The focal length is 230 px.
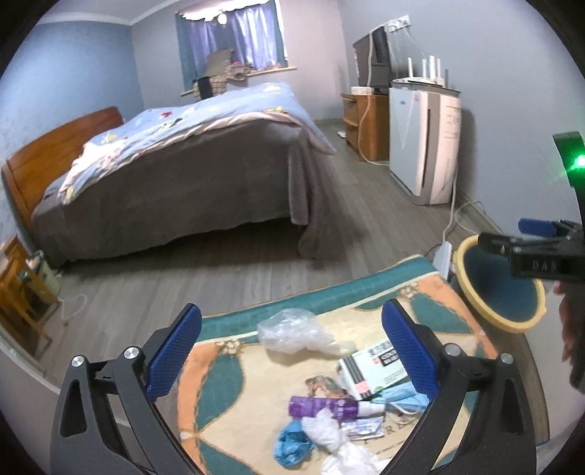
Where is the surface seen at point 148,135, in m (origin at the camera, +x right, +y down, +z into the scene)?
(-0.594, -0.436, 0.710)

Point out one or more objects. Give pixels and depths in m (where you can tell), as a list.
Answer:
- purple tube (322,406): 0.225 m
- bin (501,292)
- blue face mask (399,396): 0.215 m
- brown cover (176,183): 0.702 m
- wooden cabinet (366,124): 1.335 m
- white air purifier (424,143): 0.801 m

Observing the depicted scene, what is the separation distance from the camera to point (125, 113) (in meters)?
1.981

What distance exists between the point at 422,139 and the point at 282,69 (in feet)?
8.165

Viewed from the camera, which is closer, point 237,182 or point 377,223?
point 237,182

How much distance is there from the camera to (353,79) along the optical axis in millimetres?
2358

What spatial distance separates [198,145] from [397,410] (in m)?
0.824

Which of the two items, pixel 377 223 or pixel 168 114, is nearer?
pixel 377 223

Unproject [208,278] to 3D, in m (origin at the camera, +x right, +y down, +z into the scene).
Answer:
(-0.317, 0.140, 0.792)

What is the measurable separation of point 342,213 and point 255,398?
0.873 metres

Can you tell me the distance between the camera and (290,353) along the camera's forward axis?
0.316 m

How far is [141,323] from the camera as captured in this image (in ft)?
2.124

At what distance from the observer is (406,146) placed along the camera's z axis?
95.4cm

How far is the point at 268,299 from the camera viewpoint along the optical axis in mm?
691

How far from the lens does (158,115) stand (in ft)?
5.157

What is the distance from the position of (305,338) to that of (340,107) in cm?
316.8

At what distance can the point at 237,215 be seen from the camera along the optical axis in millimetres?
759

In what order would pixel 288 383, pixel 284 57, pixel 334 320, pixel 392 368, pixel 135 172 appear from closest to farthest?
pixel 392 368 → pixel 288 383 → pixel 334 320 → pixel 135 172 → pixel 284 57
